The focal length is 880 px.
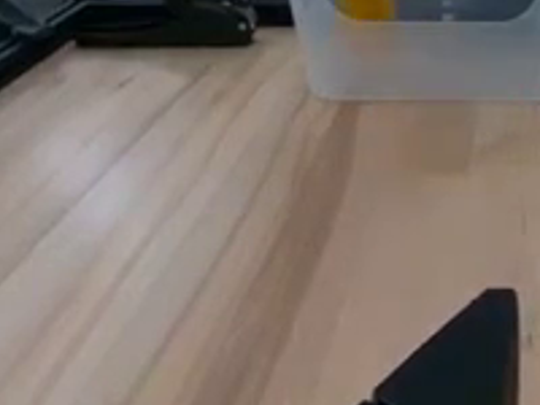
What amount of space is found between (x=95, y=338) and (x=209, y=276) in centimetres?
5.8

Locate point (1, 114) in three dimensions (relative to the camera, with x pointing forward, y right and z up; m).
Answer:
(0.653, -0.172, 0.059)

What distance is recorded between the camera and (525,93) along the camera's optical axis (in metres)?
0.57

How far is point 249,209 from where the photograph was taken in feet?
1.60

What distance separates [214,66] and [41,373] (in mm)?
358

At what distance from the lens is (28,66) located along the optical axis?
2.411 ft

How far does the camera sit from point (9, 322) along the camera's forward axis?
0.42 m

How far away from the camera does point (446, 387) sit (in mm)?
77

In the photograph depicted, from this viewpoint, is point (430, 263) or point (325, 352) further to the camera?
point (430, 263)

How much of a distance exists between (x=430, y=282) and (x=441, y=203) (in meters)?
0.07

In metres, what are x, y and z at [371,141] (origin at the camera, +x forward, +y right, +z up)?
(0.547, 0.063, 0.038)

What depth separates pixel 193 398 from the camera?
0.36 meters

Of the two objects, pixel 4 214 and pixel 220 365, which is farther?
pixel 4 214

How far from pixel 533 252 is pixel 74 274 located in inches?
8.63

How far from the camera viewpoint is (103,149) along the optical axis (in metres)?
0.58

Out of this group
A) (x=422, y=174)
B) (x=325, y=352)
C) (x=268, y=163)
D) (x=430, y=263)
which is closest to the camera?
(x=325, y=352)

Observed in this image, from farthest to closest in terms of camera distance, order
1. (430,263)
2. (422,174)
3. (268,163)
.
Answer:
(268,163) > (422,174) > (430,263)

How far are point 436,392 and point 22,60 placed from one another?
27.29 inches

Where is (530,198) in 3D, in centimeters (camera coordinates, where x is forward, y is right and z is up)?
(45.9, 14.0, 0.2)

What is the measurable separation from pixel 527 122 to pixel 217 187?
198 millimetres

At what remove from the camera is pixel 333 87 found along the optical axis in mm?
605

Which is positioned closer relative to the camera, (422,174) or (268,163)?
(422,174)

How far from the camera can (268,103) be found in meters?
0.62
